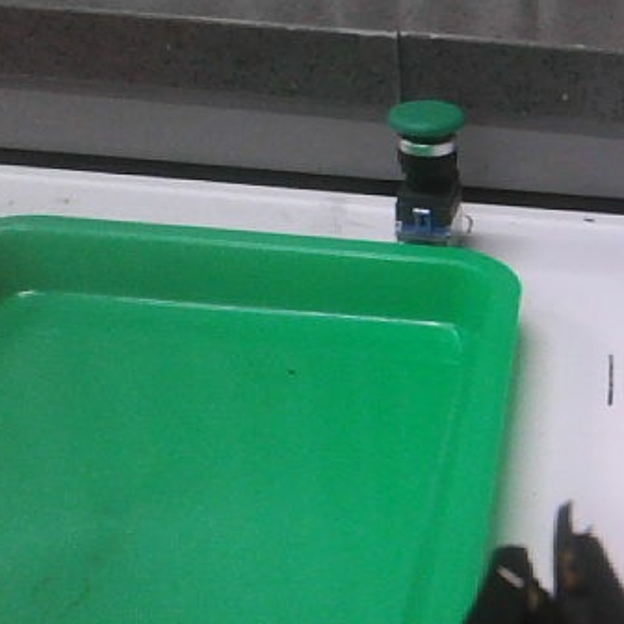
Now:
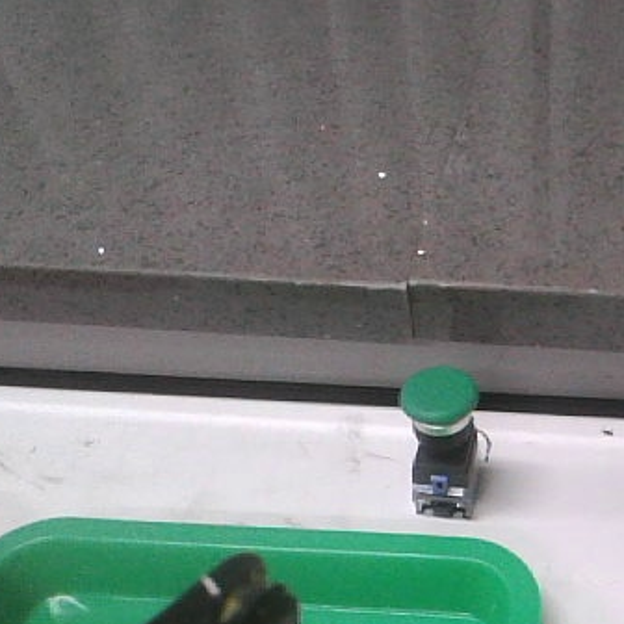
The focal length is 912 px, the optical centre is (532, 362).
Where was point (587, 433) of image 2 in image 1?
[570, 220]
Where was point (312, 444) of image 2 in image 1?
[294, 213]
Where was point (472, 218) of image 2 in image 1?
[464, 5]
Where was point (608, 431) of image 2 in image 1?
[589, 219]
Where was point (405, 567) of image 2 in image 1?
[385, 268]
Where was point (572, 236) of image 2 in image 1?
[561, 19]
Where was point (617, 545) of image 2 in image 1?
[597, 290]
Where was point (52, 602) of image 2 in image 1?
[23, 295]
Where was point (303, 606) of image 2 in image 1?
[278, 311]
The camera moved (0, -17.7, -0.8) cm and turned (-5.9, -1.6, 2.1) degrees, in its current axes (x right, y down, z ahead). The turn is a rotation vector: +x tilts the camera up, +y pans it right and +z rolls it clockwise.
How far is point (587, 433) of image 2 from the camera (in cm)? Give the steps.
In image 1: (570, 220)
Lens distortion: small
Without the rotation = (570, 220) rotated by (5.9, 1.6, -2.1) degrees = (590, 120)
Disparity in y = 120 − 433 = -313 px
Pixels from centre = 120 − 362 = -242 px
Depth = (focal length × move down − pixels from centre × move ahead) / disparity = (912 × (-17.7) − (-242) × (-0.8)) / (-313) = (-16142.4 − 193.6) / (-313) = -16336 / (-313) = 52.2 cm
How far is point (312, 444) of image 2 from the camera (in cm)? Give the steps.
In image 1: (294, 213)
Lens distortion: small
Without the rotation = (294, 213) rotated by (5.9, 1.6, -2.1) degrees = (309, 125)
Disparity in y = 125 − 444 = -319 px
Pixels from centre = 125 − 362 = -237 px
Depth = (focal length × move down − pixels from centre × move ahead) / disparity = (912 × (-17.7) − (-237) × (-0.8)) / (-319) = (-16142.4 − 189.6) / (-319) = -16332 / (-319) = 51.2 cm
